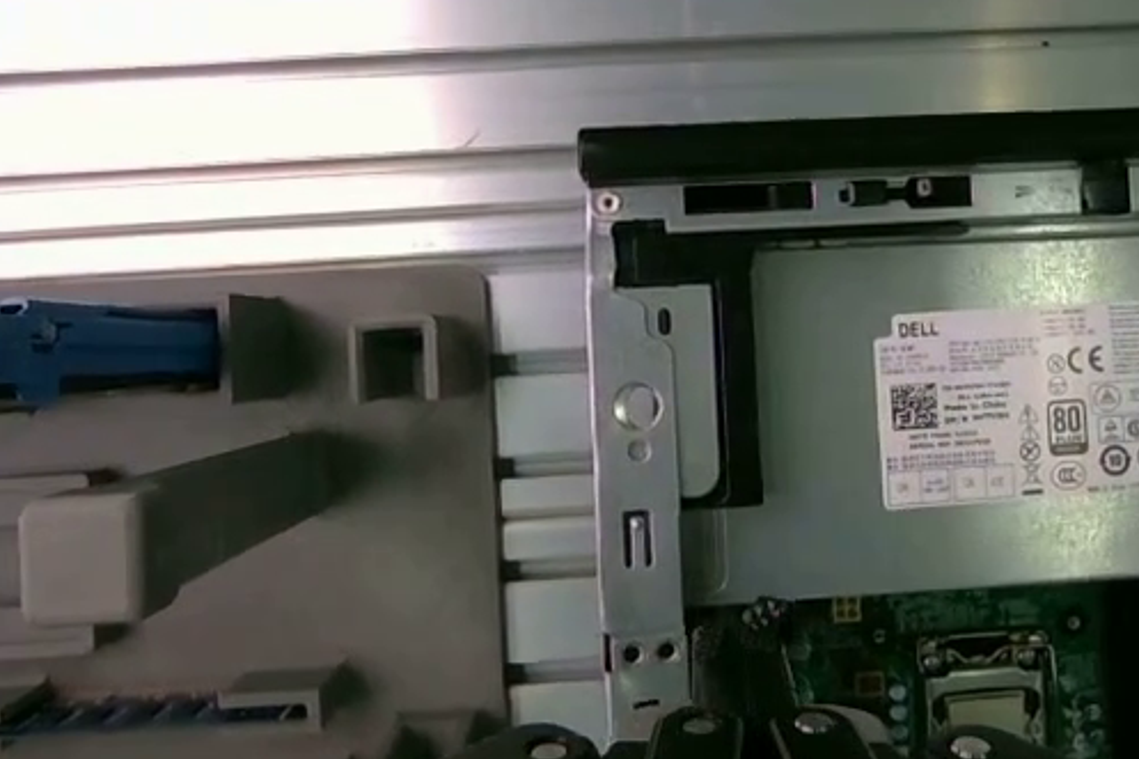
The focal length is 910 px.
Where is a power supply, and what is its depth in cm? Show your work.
Position in the image: (1007, 411)
Opposite edges: (969, 228), (991, 585)
Size in the image = √((991 - 969)² + (585 - 228)²) = 358 px
Real size ≈ 7.8 cm
Depth = focal length × real size / size in the image = 910 × 7.8 / 358 = 19.8 cm
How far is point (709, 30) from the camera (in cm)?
35.7
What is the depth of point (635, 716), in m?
0.180
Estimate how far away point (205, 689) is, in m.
0.336
